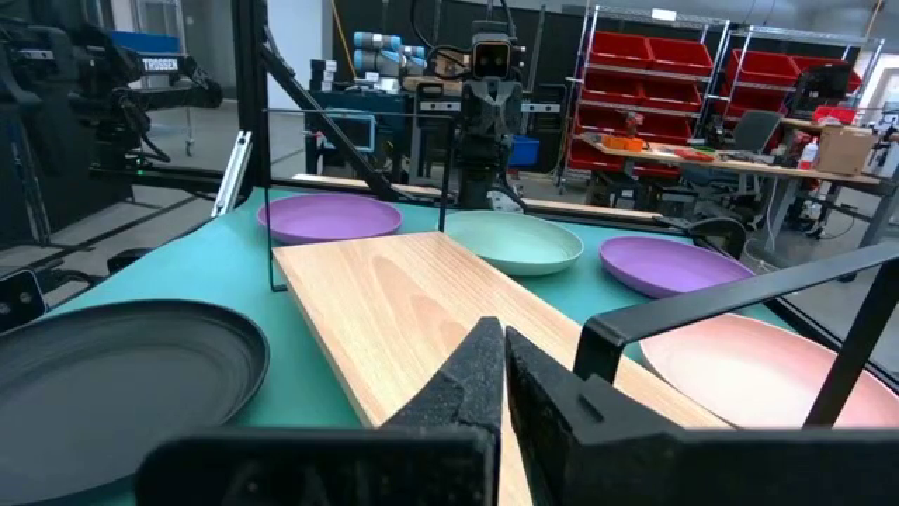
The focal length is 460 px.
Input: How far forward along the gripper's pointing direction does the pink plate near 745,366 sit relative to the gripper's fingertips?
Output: 248 mm.
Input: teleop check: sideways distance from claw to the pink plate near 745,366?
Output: Right by 252 mm.
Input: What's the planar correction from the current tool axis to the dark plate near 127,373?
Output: Left by 242 mm; down by 135 mm.
